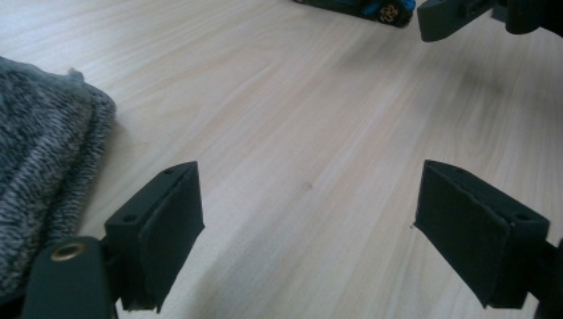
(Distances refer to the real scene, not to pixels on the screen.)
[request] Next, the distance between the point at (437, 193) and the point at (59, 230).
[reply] Around 14.6 centimetres
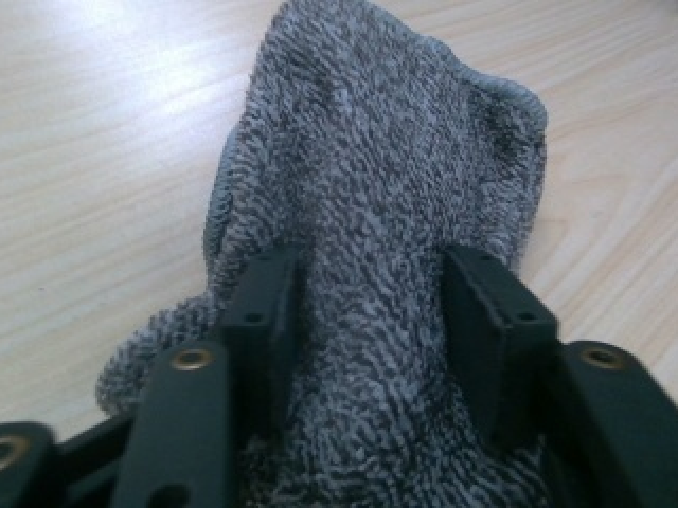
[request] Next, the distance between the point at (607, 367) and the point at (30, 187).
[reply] Around 16.2 centimetres
